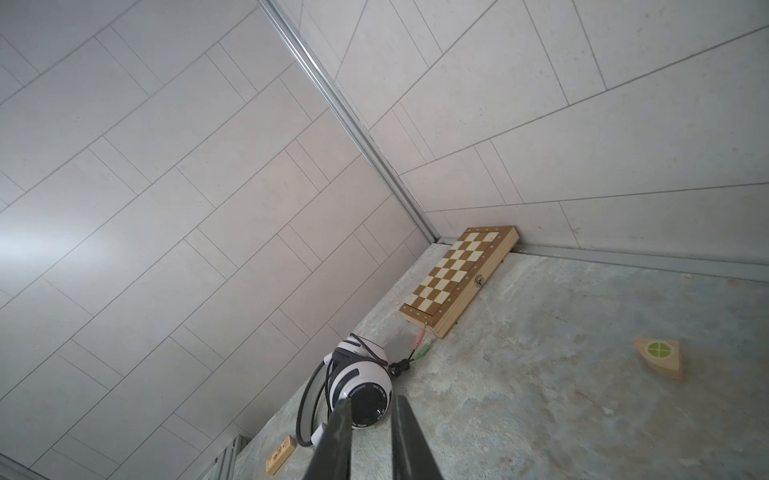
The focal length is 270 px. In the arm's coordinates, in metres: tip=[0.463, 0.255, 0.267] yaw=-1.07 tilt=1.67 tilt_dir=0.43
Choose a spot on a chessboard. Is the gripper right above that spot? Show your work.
Chessboard: pixel (433, 307)
Where the gripper would land: below the image
Offset right in the image ≈ -0.004 m
Offset up in the image ≈ 0.357 m
Image right, in the arm's axes = (cos(yaw), sin(yaw)) = (cos(-1.07), sin(-1.07)) = (0.480, -0.877)
Image up, in the arm's axes = (-sin(yaw), cos(yaw)) = (0.877, 0.480)
Move = offset right × image right + offset up × image up = -0.004 × (0.480, -0.877) + 0.357 × (0.877, 0.480) = (0.311, 0.175) m
New position = tip + move = (0.463, 0.255) + (0.311, 0.175) = (0.774, 0.430) m
Length of the move = √(0.311² + 0.175²) = 0.357 m
Lined up (within 0.02 m)? 0.357 ≥ 0.02, so no
